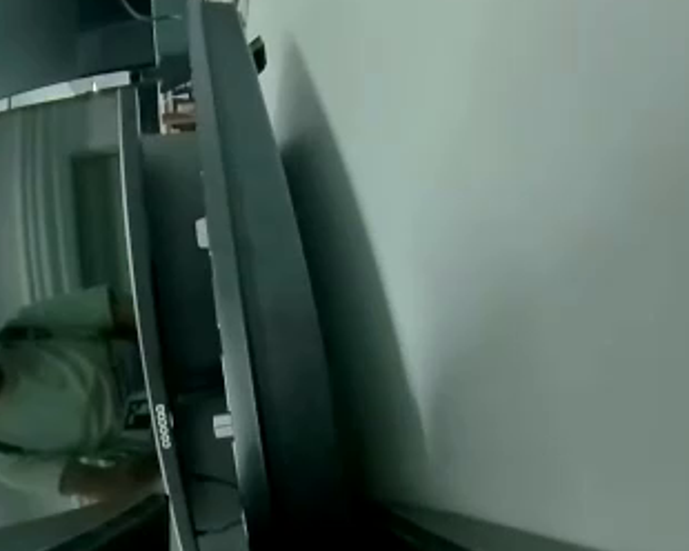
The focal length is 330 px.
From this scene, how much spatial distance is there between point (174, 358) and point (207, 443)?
102 millimetres

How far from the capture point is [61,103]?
0.22m

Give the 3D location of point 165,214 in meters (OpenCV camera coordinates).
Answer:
(-0.195, -0.074, 0.339)

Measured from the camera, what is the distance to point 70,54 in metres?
0.43

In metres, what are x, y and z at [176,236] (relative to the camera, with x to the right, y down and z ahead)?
(-0.184, -0.048, 0.345)

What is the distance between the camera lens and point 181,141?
351mm

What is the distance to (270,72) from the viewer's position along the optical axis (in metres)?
0.18

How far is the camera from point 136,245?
0.801ft

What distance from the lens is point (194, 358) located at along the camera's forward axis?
0.34 meters

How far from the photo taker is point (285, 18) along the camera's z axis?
15.9 centimetres

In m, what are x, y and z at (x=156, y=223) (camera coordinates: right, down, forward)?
(-0.203, -0.064, 0.333)

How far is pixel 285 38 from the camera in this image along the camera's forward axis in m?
0.16

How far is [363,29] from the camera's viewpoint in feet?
0.32
